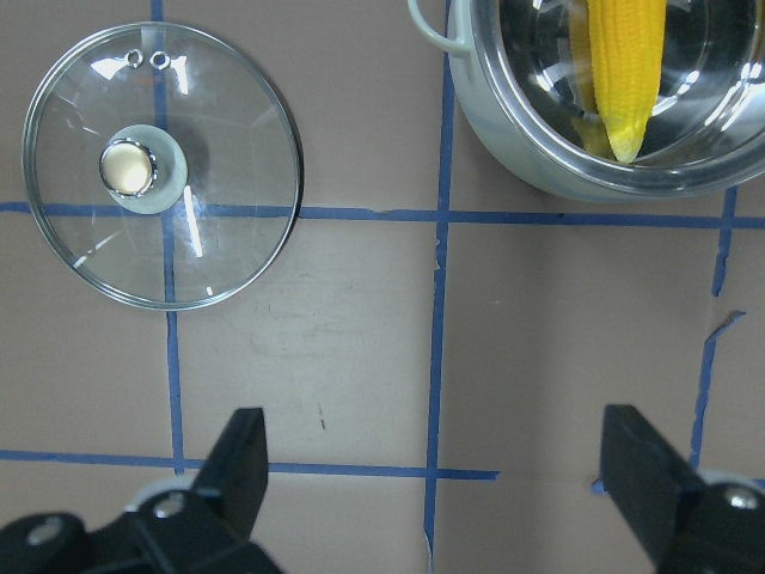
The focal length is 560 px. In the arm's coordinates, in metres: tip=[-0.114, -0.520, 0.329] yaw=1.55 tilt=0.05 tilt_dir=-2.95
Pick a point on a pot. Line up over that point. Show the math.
Pot: pixel (710, 160)
Spot straight below the gripper: (418, 269)
Gap right in the image ≈ 0.180 m
Gap up in the image ≈ 0.082 m
Image right, in the arm's axes = (cos(yaw), sin(yaw)) = (cos(1.55), sin(1.55)) = (0.021, 1.000)
Image up, in the arm's axes = (-sin(yaw), cos(yaw)) = (-1.000, 0.021)
Move = gap right × image right + gap up × image up = 0.180 × (0.021, 1.000) + 0.082 × (-1.000, 0.021) = (-0.078, 0.182) m
Target = tip + move = (-0.114, -0.520) + (-0.078, 0.182) = (-0.192, -0.338) m
Distance to move = √((-0.078)² + 0.182²) = 0.198 m
Lined up before the move (within 0.02 m)? 0.198 ≥ 0.02, so no
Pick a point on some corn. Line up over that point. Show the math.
Corn: pixel (625, 26)
Spot straight below the gripper: (418, 269)
Gap right in the image ≈ 0.134 m
Gap up in the image ≈ 0.170 m
Image right, in the arm's axes = (cos(yaw), sin(yaw)) = (cos(1.55), sin(1.55)) = (0.021, 1.000)
Image up, in the arm's axes = (-sin(yaw), cos(yaw)) = (-1.000, 0.021)
Move = gap right × image right + gap up × image up = 0.134 × (0.021, 1.000) + 0.170 × (-1.000, 0.021) = (-0.167, 0.138) m
Target = tip + move = (-0.114, -0.520) + (-0.167, 0.138) = (-0.281, -0.382) m
Distance to move = √((-0.167)² + 0.138²) = 0.217 m
Lined up before the move (within 0.02 m)? 0.217 ≥ 0.02, so no
